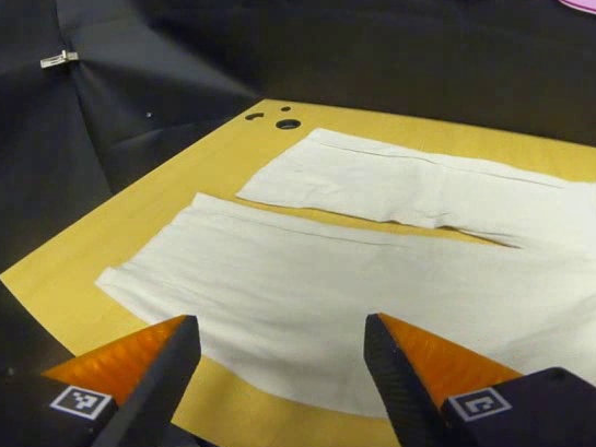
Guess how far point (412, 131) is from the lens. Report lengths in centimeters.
Depth: 65.6 centimeters.

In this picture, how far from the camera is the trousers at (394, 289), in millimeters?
Roughly 363 millimeters from the viewpoint.

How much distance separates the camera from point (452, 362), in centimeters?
The depth is 11.0 centimeters.

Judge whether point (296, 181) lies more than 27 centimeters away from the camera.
yes

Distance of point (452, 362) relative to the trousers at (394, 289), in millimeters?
The distance is about 258 millimeters.

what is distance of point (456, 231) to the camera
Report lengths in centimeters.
The depth is 42.1 centimeters.

